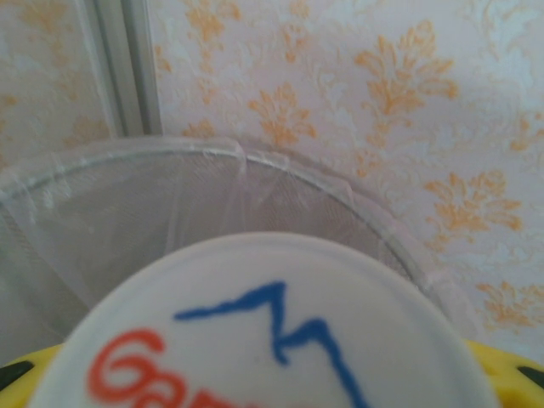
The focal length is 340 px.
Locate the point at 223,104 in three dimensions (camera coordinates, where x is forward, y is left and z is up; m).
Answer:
(0.277, 0.036, 0.083)

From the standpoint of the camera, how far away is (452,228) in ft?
0.759

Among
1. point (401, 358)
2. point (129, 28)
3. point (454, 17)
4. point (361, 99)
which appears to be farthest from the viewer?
point (129, 28)

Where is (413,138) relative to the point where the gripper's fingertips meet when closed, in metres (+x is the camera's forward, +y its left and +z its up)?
(0.116, -0.090, 0.076)

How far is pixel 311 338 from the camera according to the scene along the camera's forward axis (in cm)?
6.3

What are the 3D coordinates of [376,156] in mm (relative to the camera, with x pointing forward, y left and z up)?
(231, -75, 33)

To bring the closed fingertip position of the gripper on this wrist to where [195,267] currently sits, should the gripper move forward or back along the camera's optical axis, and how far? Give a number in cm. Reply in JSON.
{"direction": "back", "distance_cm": 2.0}

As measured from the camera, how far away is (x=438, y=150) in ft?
0.674

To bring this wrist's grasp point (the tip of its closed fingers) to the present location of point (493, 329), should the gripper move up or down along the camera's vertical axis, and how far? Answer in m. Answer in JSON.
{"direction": "down", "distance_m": 0.064}

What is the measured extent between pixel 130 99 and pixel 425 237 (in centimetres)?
27.3

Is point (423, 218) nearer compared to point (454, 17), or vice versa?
point (454, 17)

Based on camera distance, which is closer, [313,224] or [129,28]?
[313,224]

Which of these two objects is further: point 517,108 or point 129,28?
point 129,28

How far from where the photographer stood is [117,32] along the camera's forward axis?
10.05 inches

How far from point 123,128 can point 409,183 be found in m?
0.260

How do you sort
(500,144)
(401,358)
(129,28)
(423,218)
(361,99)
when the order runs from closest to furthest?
(401,358) → (500,144) → (361,99) → (423,218) → (129,28)

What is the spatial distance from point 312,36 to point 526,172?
0.481ft

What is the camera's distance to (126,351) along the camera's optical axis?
0.201 feet

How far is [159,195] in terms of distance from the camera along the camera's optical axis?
22.0 cm

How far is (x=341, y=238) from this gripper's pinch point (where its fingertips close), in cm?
12.9

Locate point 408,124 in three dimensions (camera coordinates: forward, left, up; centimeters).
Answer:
(20.6, -8.7, 5.0)

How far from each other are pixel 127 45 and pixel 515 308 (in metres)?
0.356

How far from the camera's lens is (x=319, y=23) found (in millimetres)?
198

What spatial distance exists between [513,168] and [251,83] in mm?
179

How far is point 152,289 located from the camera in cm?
6.9

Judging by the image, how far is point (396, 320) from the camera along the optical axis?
66mm

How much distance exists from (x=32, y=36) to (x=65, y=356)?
253mm
